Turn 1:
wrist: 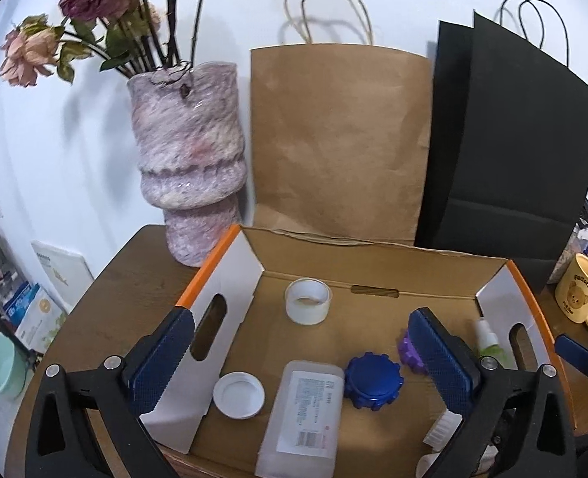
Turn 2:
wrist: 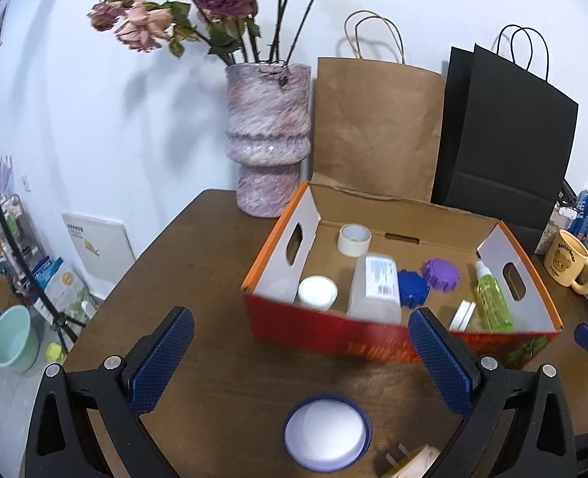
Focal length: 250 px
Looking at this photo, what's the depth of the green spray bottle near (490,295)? 9.5 in
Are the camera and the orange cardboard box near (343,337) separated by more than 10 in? nope
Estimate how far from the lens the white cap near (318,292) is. 10.3 in
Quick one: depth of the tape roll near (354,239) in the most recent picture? 13.7 in
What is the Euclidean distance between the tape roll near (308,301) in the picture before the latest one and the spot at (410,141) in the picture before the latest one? 7.8 in
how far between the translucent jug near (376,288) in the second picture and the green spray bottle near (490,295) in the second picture 7.3 in
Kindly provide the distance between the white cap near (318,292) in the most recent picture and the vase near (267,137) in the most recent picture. 8.1 in
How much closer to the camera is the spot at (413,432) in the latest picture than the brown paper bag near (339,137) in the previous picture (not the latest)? 3.8 in
